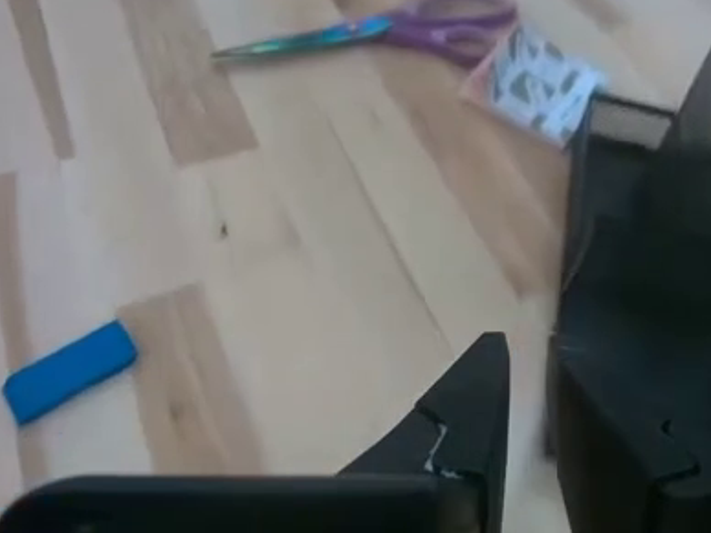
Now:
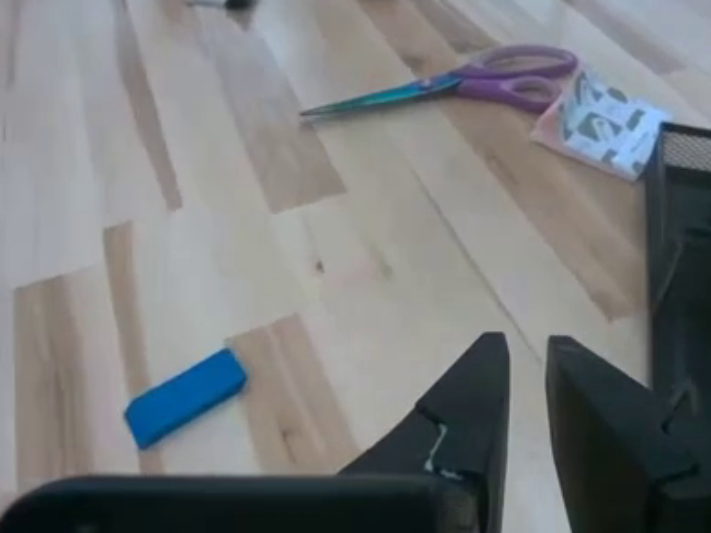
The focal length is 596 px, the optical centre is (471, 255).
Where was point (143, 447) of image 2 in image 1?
[23, 426]
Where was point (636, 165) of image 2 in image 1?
[565, 133]
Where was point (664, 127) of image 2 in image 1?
[594, 97]
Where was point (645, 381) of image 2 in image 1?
[547, 364]
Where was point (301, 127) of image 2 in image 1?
[212, 69]
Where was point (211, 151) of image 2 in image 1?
[110, 93]
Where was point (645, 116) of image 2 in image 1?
[580, 78]
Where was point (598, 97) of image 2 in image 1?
[533, 54]
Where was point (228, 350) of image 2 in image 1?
[118, 322]
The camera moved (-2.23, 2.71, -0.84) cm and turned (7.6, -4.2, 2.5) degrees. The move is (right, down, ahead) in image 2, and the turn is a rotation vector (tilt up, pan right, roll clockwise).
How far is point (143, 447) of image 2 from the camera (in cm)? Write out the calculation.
Same point in image 1: (23, 426)
Lens distortion: small
Without the rotation = (23, 426) rotated by (-7.6, 4.2, -2.5) degrees = (78, 523)
Disparity in y = 523 − 447 = 76 px
Pixels from centre = 523 − 255 = 268 px
Depth = (focal length × move down − pixels from centre × move ahead) / disparity = (596 × 2.71 − 268 × (-0.84)) / 76 = (1615.16 − (-225.12)) / 76 = 1840.28 / 76 = 24.2 cm
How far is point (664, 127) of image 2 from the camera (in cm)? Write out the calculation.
Same point in image 1: (594, 97)
Lens distortion: small
Without the rotation = (594, 97) rotated by (-7.6, 4.2, -2.5) degrees = (631, 171)
Disparity in y = 171 − 127 = 44 px
Pixels from centre = 171 − 255 = -84 px
Depth = (focal length × move down − pixels from centre × move ahead) / disparity = (596 × 2.71 − (-84) × (-0.84)) / 44 = (1615.16 − 70.56) / 44 = 1544.6 / 44 = 35.1 cm
